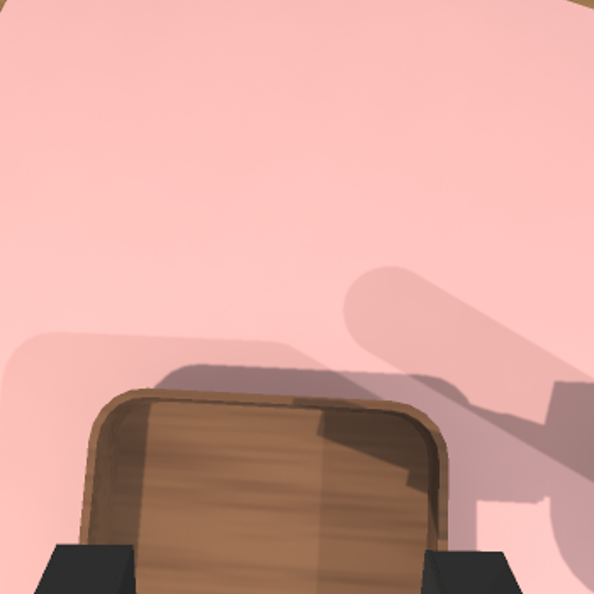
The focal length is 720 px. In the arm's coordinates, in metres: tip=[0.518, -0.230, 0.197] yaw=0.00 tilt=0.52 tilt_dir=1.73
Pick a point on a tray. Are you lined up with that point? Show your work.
Tray: pixel (270, 555)
Spot straight below the gripper: (301, 526)
Gap right in the image ≈ -0.010 m
Gap up in the image ≈ -0.010 m
Image right, in the arm's axes = (cos(yaw), sin(yaw)) = (cos(0.00), sin(0.00)) = (1.000, 0.000)
Image up, in the arm's axes = (-sin(yaw), cos(yaw)) = (0.000, 1.000)
Move = gap right × image right + gap up × image up = -0.010 × (1.000, 0.000) + (-0.010) × (0.000, 1.000) = (-0.010, -0.010) m
New position = tip + move = (0.518, -0.230) + (-0.010, -0.010) = (0.508, -0.240) m
Length of the move = √((-0.010)² + (-0.010)²) = 0.014 m
Lined up (within 0.02 m)? 0.014 < 0.02, so yes
